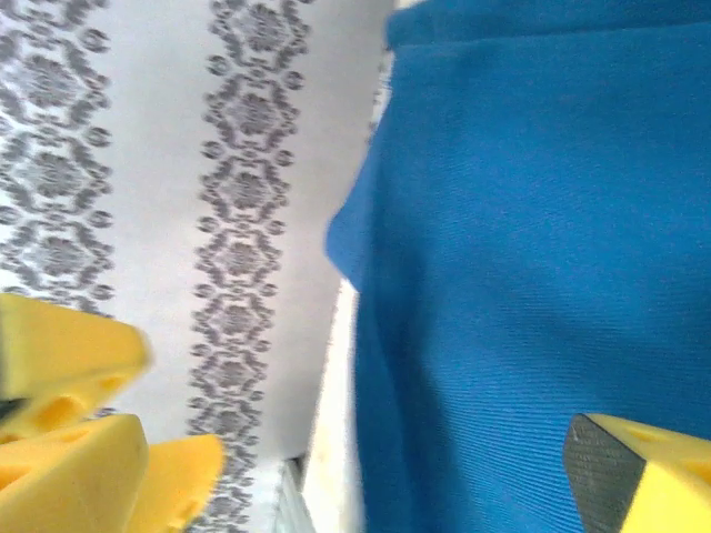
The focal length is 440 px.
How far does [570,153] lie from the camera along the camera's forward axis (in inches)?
5.13

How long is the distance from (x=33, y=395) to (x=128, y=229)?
0.842ft

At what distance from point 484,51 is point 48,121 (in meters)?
0.282

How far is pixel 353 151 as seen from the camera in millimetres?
382

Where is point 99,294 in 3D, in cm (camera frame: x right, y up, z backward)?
(-20.2, -1.9, -34.3)

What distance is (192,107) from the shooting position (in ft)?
1.045

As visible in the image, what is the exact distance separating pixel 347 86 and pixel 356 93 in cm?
1.0

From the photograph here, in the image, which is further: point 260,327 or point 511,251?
point 260,327

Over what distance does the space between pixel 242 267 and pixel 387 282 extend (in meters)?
0.225

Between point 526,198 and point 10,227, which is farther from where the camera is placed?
point 10,227

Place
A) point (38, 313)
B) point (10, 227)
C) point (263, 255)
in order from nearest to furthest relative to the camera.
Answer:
point (38, 313) → point (10, 227) → point (263, 255)

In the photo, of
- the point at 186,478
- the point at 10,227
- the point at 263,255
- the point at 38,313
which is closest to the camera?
the point at 38,313

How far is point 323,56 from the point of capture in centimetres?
34.0

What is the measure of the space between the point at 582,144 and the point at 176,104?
28.3 centimetres

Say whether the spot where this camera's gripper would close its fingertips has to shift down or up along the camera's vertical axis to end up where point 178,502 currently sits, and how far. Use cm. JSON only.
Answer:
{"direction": "down", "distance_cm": 6.9}

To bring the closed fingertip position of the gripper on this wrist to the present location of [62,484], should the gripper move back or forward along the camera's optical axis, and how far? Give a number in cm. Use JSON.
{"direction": "back", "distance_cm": 2.4}

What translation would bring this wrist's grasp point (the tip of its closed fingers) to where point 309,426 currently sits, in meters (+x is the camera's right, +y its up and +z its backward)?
(-0.053, -0.140, -0.397)

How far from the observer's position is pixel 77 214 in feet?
1.031

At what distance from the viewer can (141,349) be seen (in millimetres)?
133

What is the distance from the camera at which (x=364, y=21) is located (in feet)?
1.120

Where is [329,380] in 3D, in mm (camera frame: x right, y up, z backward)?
(-23, -94, -376)

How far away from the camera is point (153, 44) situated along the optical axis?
29.4 cm

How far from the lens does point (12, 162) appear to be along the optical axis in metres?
0.287

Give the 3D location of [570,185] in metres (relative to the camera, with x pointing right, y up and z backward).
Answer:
(0.064, 0.026, -0.130)

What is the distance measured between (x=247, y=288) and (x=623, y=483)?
1.148 feet

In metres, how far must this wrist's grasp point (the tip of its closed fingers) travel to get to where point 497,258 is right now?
0.084
